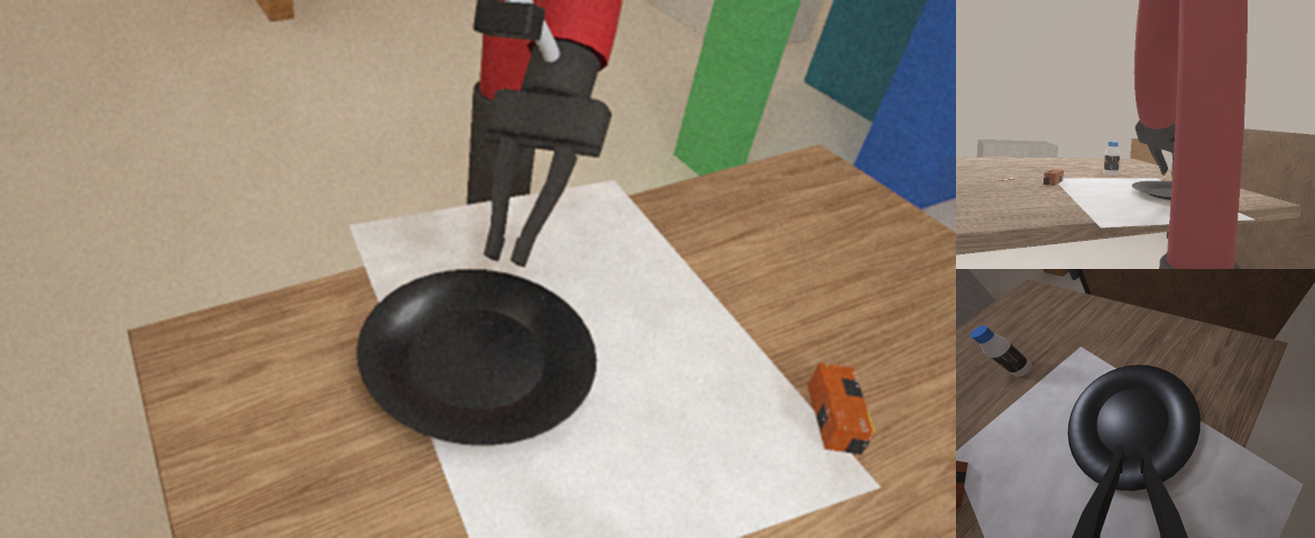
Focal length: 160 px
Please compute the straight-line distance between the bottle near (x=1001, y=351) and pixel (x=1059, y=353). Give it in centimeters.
10.1 cm
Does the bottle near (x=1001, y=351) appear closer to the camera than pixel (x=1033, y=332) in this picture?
Yes
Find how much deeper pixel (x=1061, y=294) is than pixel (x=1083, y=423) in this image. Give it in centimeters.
23.8 cm
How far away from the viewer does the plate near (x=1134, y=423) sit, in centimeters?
25.1 cm
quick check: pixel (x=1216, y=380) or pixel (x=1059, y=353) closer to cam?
Pixel (x=1216, y=380)
